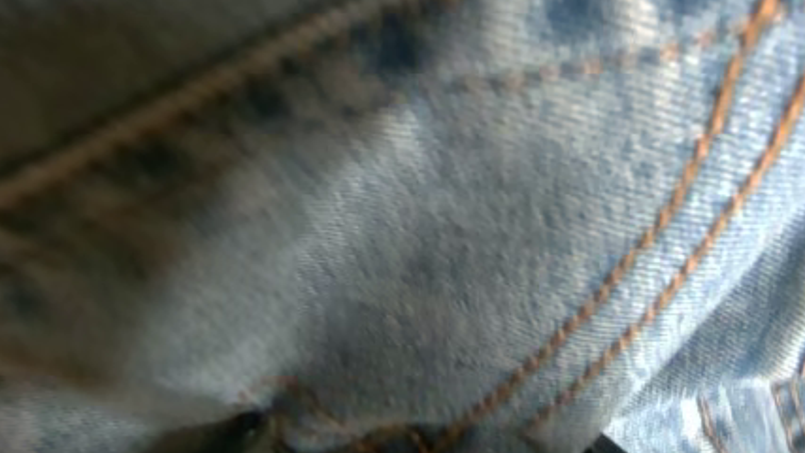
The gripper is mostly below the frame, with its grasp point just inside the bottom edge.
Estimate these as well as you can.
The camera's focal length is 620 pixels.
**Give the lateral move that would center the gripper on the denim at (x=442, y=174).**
Right 0.4 cm

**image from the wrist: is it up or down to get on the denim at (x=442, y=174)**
Up

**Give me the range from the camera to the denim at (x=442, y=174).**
7.4 cm

